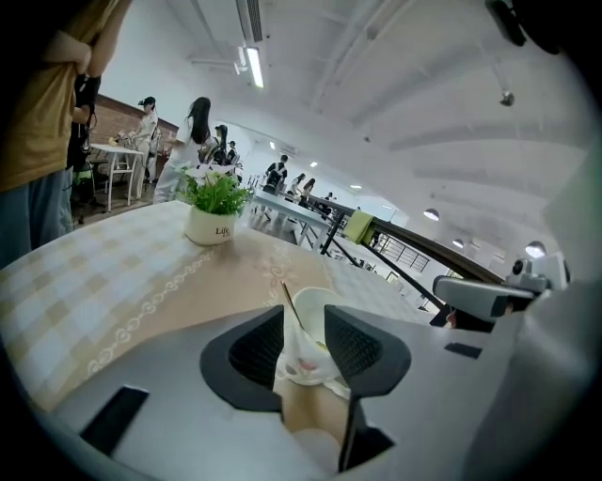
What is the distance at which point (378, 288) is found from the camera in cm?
47.7

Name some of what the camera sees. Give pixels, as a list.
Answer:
- cup [311, 302]

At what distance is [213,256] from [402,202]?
5.372 metres

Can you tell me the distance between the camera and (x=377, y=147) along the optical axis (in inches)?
135.54

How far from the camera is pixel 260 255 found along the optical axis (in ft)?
1.142

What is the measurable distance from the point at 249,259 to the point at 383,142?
4.584m

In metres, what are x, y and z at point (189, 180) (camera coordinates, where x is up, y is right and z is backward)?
(0.109, -0.213, -0.213)

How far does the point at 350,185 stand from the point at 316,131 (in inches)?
81.74

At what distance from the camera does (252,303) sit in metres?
0.206

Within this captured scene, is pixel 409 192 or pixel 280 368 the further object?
pixel 409 192

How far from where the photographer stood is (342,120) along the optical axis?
316.6 cm

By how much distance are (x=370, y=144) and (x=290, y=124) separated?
2.306 meters

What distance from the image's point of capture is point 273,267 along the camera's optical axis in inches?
12.82

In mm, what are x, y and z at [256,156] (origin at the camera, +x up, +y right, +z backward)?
(2841, -1609, -4361)

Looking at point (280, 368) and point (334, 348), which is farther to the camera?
point (280, 368)

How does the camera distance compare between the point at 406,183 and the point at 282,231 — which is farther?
the point at 406,183

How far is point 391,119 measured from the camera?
2.301 meters

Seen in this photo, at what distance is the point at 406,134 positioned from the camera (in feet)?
8.073
